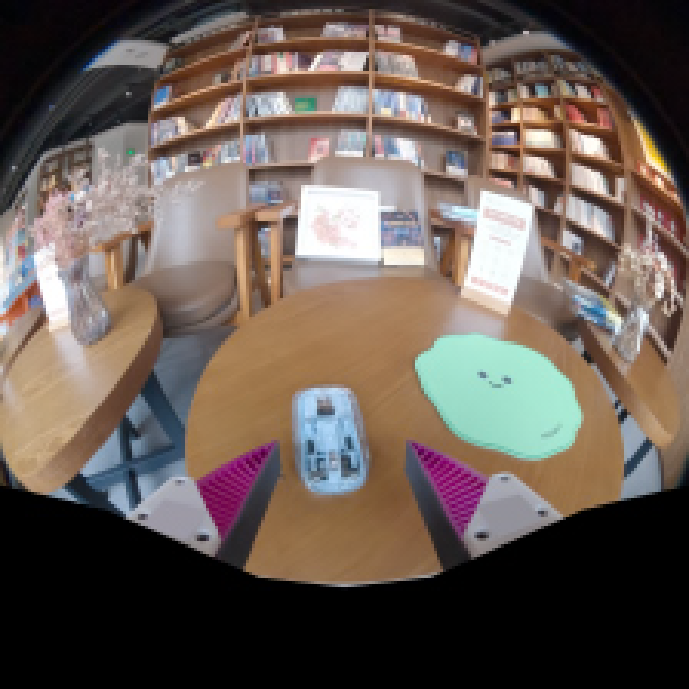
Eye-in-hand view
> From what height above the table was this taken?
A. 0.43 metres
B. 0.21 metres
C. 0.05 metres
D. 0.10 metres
B
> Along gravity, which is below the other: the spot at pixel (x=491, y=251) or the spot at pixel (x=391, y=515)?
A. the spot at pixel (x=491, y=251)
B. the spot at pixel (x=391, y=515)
B
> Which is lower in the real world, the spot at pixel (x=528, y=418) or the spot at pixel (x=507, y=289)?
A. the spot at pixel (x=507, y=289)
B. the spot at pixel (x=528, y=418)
B
